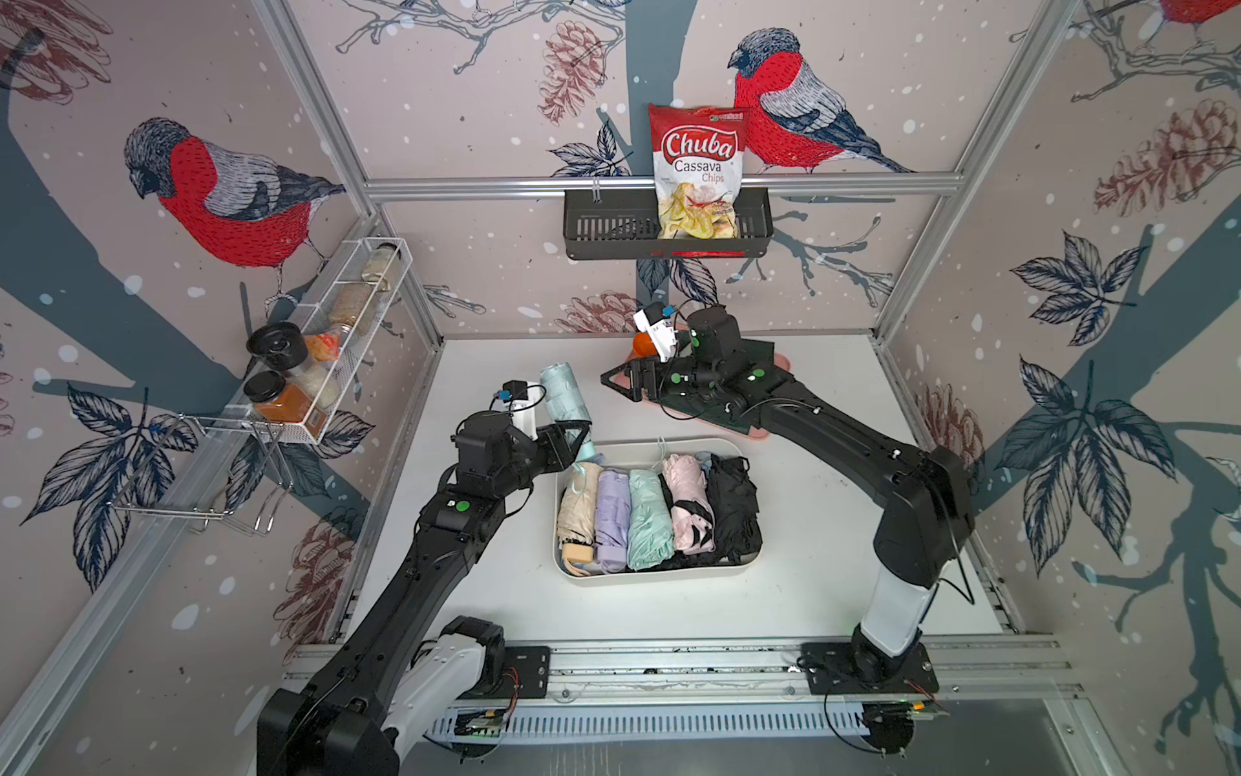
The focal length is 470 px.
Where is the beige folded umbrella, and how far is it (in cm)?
(580, 495), 83.9 cm
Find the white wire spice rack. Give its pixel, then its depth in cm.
(340, 323), 76.7 cm
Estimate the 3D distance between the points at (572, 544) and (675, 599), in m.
0.21
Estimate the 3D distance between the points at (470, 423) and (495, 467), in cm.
6.5
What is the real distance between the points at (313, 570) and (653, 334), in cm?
72.1
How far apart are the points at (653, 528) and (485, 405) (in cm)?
51.6
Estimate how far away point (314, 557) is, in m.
0.82
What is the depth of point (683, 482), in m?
0.85
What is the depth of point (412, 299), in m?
1.15
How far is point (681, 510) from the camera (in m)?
0.80
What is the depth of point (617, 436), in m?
1.02
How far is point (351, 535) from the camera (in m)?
0.92
